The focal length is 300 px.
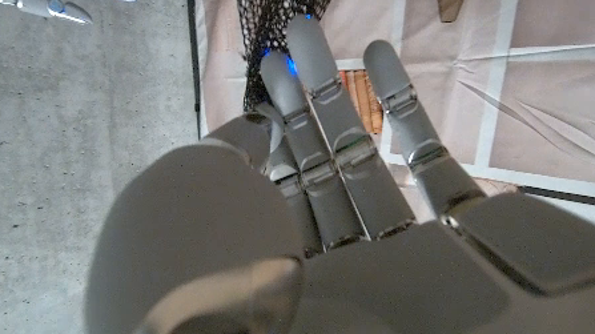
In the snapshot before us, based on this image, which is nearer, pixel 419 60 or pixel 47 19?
pixel 419 60

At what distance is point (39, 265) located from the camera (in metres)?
0.69

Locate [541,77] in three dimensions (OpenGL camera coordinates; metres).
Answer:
(0.323, 0.109, -0.410)

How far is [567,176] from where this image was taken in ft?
1.33

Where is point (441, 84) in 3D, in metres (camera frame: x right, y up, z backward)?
(0.227, 0.120, -0.481)

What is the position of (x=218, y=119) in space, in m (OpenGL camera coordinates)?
(-0.222, 0.123, -0.821)

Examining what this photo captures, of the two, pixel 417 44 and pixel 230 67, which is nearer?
pixel 417 44

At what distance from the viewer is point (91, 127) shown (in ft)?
2.42

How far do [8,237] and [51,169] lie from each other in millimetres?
160

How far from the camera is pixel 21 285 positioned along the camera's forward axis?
0.67 metres

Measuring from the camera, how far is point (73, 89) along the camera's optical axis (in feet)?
2.29

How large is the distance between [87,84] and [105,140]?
0.440 feet

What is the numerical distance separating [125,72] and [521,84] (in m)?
0.86

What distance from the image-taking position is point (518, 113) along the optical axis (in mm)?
429

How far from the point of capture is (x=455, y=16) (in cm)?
45.6

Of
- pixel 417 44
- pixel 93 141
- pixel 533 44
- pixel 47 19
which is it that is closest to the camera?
pixel 533 44

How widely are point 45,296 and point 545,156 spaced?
1.05 m

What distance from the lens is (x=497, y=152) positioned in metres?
0.45

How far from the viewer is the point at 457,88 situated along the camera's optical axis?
0.47 m

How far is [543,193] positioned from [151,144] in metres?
0.89

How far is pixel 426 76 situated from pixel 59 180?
837 millimetres

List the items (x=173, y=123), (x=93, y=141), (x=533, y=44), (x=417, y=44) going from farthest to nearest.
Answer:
(x=173, y=123) > (x=93, y=141) > (x=417, y=44) > (x=533, y=44)

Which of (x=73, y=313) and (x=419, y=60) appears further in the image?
(x=73, y=313)
